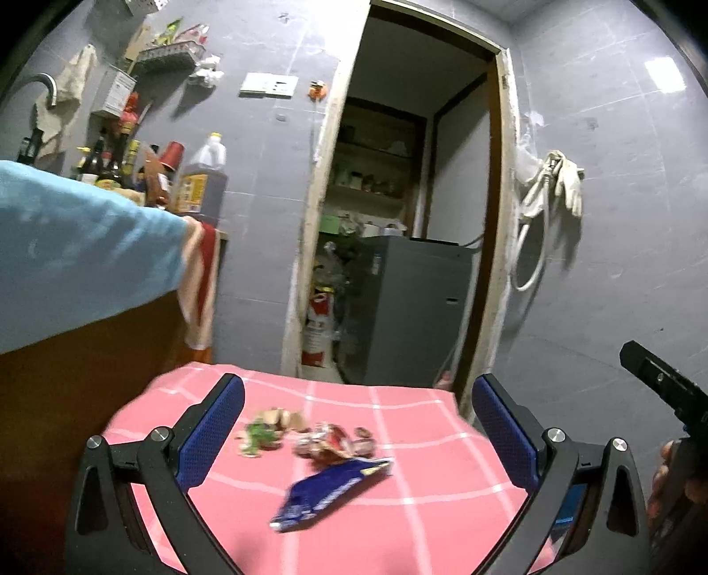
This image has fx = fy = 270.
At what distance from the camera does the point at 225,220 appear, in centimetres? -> 68.5
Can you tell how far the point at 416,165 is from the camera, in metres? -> 2.008
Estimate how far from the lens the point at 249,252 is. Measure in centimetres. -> 71.8
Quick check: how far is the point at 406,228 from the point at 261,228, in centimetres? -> 156.6
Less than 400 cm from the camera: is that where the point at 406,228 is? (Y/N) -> Y
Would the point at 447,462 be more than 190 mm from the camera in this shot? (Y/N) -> Y
